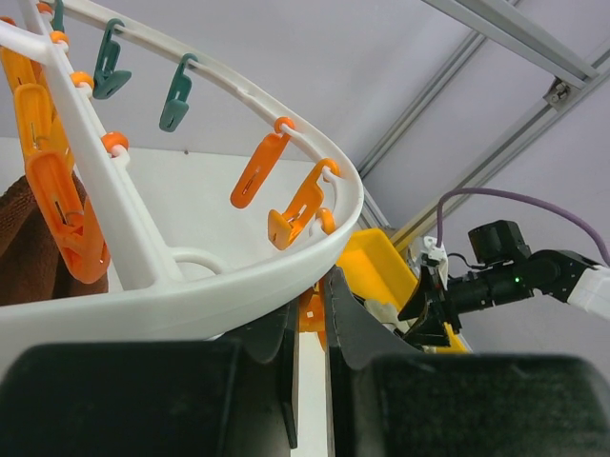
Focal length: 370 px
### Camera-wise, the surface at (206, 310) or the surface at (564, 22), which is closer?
The surface at (206, 310)

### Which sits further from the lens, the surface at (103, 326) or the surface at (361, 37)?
The surface at (361, 37)

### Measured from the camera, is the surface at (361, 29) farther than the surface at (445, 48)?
No

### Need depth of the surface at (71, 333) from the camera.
0.077 meters

